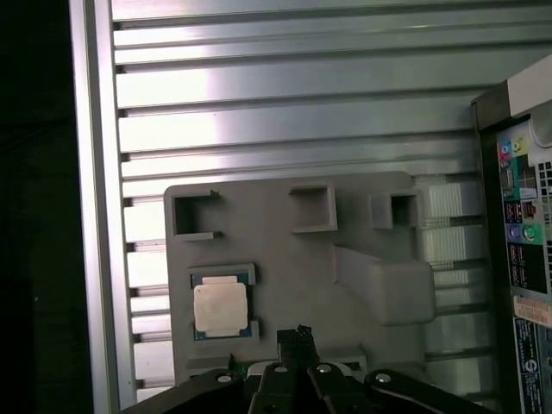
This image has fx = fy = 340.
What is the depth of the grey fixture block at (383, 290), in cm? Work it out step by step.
True span ≈ 2.8 cm
Endpoints: (378, 321), (389, 262)
Span in pixels = √((389 − 378)² + (321 − 262)²) = 60 px
Depth = focal length × true span / span in pixels = 340 × 2.8 / 60 = 15.9 cm
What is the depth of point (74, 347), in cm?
110.3
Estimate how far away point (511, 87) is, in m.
0.252
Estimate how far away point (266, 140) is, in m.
0.306
